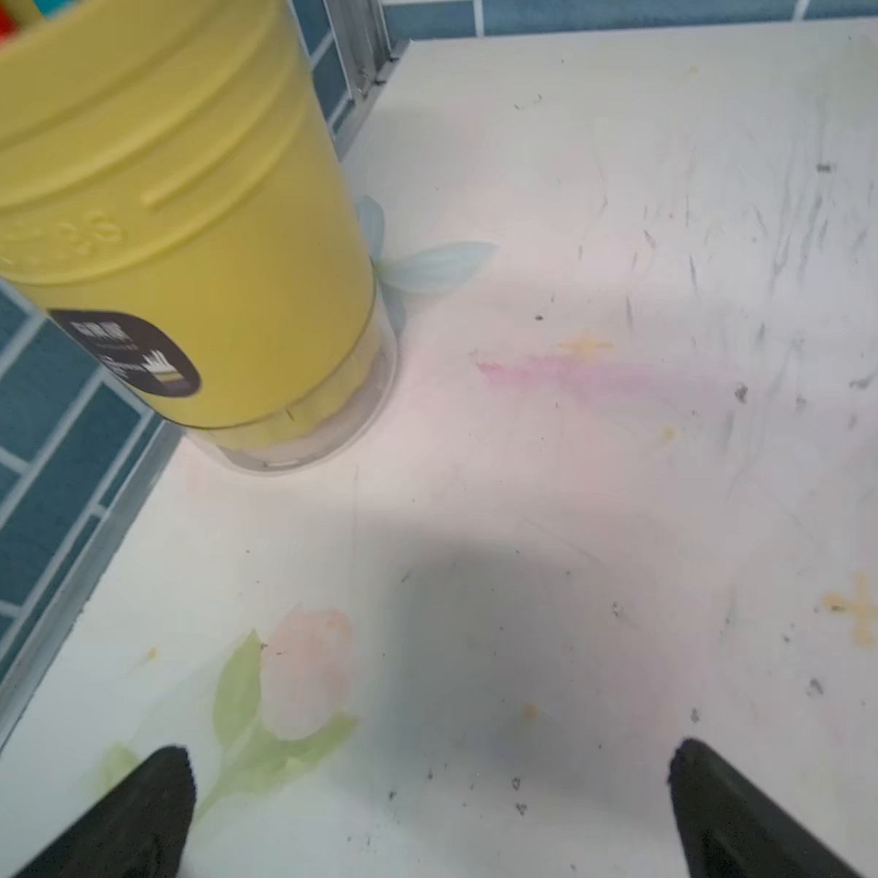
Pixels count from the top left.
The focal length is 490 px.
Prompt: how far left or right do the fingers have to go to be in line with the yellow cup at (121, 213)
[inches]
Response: 3.0 to the left

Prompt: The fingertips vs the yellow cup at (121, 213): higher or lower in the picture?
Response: lower

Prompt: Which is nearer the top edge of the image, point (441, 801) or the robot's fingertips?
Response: the robot's fingertips

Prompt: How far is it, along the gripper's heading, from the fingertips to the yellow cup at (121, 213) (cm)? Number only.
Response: 7.1

